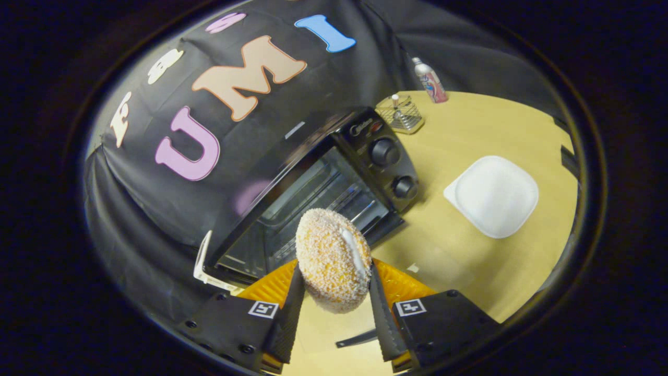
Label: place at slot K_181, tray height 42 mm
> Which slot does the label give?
The label gives slot K_181.
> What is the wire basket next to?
The wire basket is on the table next to the black toaster oven.
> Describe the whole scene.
A two-fingered gripper holds a round, crusted bread-like item in front of a black toaster oven on a light wooden table. A white dish, a small wire basket and a pinkish bottle-like container are also on the table. Behind them hangs a dark cloth with large colourful letters.
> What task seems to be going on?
The gripper seems to be moving a round, crusted bread-like item near a toaster oven, perhaps to heat it or serve it.
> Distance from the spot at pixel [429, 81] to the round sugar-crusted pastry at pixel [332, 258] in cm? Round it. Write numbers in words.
Fifty-six centimetres.
